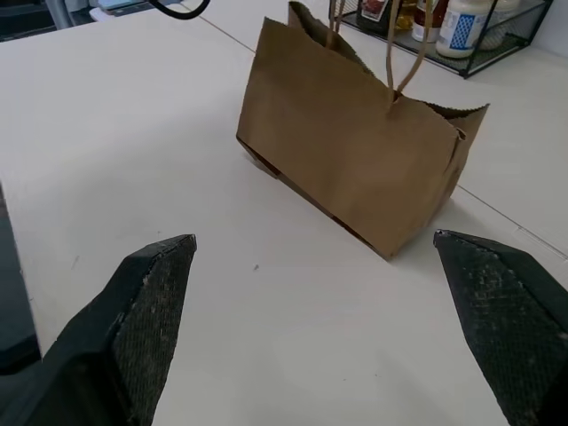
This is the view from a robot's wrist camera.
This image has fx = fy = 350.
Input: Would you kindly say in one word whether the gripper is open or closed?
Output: Open
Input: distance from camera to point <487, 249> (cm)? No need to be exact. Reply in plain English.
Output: The camera is separated from point <487, 249> by 8 cm.
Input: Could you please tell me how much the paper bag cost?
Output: Can't tell from the photo.
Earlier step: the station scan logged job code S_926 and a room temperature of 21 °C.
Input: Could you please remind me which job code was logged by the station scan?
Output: The station scan logged job code S_926.
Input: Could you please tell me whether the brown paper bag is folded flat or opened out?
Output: The brown paper bag is opened out.
